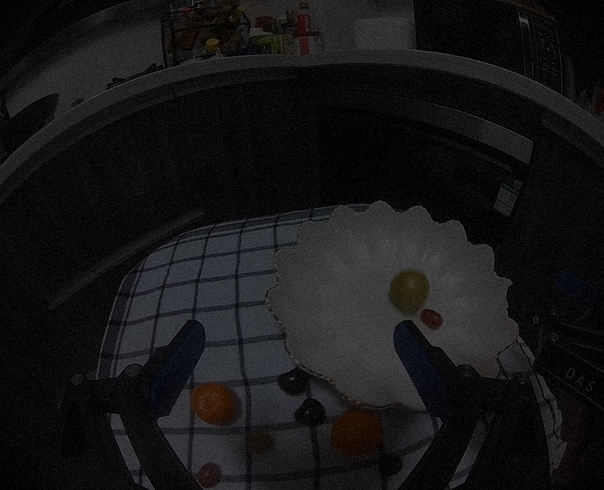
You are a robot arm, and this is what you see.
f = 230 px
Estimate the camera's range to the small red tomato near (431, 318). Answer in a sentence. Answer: The depth of the small red tomato near (431, 318) is 0.228 metres.
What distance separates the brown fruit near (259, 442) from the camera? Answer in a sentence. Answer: Seen from the camera, the brown fruit near (259, 442) lies at a depth of 0.153 metres.
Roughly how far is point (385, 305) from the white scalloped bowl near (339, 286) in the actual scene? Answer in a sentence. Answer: The real-world distance between point (385, 305) and the white scalloped bowl near (339, 286) is approximately 0.064 metres.
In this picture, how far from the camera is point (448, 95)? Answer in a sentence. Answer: From the lens, point (448, 95) is about 0.306 metres away.
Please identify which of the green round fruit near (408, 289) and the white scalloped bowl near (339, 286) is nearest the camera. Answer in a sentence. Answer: The green round fruit near (408, 289) and the white scalloped bowl near (339, 286) differ in depth, and the closer of them is the green round fruit.
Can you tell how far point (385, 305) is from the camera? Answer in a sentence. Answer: Point (385, 305) has a depth from the camera of 0.268 metres.
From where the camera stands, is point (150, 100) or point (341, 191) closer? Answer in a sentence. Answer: Between point (150, 100) and point (341, 191), the one more in the foreground is point (150, 100).
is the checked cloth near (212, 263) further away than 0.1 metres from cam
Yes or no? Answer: yes
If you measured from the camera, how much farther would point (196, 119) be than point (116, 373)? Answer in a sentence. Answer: Behind point (116, 373), at a greater camera distance, sits point (196, 119), by 0.253 metres.
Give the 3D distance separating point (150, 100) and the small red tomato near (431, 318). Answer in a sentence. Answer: Point (150, 100) and the small red tomato near (431, 318) are 0.652 metres apart.
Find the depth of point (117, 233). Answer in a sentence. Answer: From the lens, point (117, 233) is about 0.457 metres away.
